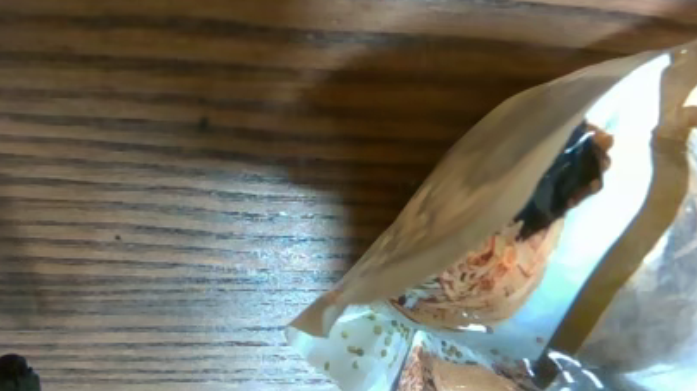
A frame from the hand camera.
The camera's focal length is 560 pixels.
Depth order question: does point (x=30, y=336) come after point (x=554, y=107) going away from the camera? Yes or no?
=> yes
Report the depth value at point (x=180, y=338). Tell me briefly.
=> Depth: 10.5 centimetres.
How far from point (x=318, y=64) is point (x=554, y=107)? Answer in a sentence.
=> They're about 3.4 centimetres apart.
What distance separates point (x=76, y=390) from the camera? Tell me briefly.
=> Depth: 10.9 centimetres.
Taking depth into account, what's the distance between point (x=30, y=336) and point (x=244, y=345)? Tell me briefly.
=> Approximately 4.1 centimetres.
